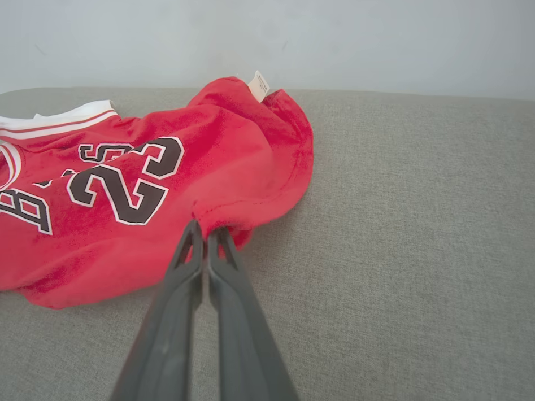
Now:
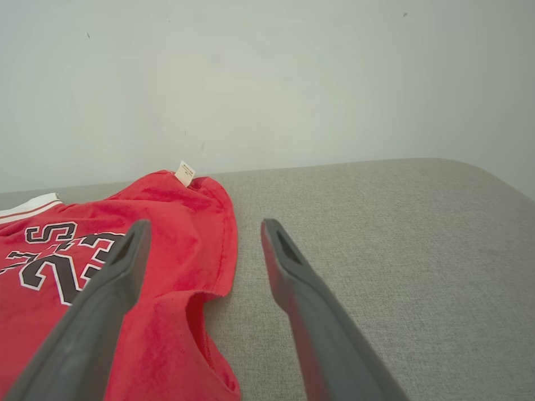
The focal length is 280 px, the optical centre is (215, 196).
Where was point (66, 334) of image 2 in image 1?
on the gripper
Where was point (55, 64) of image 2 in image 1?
out of view
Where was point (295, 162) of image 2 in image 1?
[401, 83]
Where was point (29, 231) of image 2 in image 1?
[83, 149]
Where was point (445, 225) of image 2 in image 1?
out of view
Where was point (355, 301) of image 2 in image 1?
[472, 317]
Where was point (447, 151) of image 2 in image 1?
out of view
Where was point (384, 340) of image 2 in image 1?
[500, 377]
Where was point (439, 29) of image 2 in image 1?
out of view
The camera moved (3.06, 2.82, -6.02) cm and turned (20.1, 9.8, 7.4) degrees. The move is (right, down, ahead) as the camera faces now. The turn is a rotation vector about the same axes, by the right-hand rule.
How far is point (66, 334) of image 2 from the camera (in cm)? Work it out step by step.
Same point in image 1: it moves with the camera, so can't triangulate
Depth: about 6.3 cm
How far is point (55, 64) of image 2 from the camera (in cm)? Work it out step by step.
Same point in image 1: out of view, so can't triangulate
Depth: about 55.2 cm
